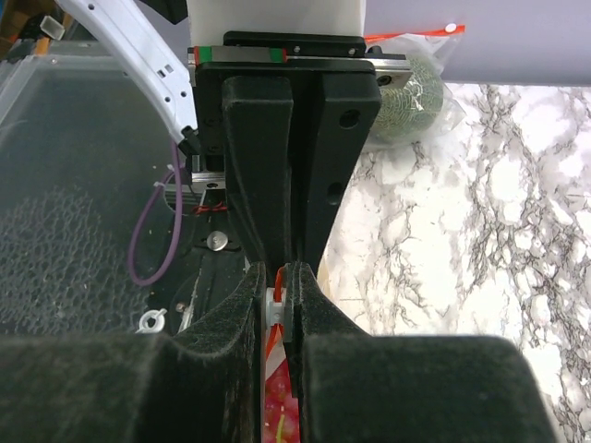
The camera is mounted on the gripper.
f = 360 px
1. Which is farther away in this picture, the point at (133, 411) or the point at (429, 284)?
The more distant is the point at (429, 284).
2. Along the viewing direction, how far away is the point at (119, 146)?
604 millimetres from the camera.
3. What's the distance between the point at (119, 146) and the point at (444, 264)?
Somewhere around 538 millimetres.
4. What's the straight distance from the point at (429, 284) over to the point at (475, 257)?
approx 73 millimetres
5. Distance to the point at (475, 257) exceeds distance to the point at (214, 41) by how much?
Roughly 353 millimetres farther from the camera.
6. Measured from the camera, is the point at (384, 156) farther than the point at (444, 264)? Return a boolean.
true
